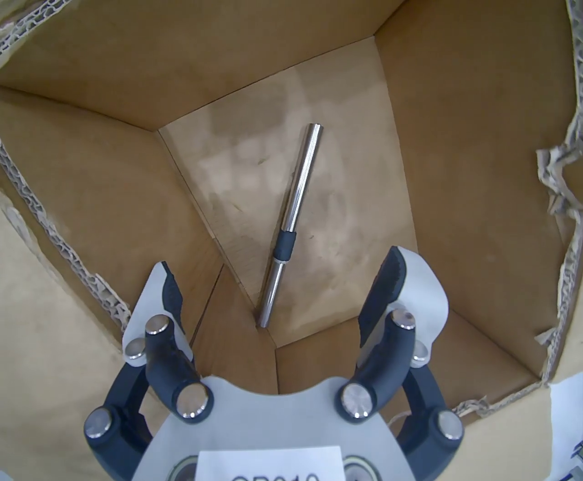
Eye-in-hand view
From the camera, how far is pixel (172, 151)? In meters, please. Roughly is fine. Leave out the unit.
0.23
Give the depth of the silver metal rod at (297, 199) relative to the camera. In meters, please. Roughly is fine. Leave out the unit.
0.24
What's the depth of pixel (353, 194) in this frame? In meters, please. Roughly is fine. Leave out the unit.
0.26
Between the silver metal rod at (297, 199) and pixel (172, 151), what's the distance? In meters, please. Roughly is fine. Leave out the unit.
0.14
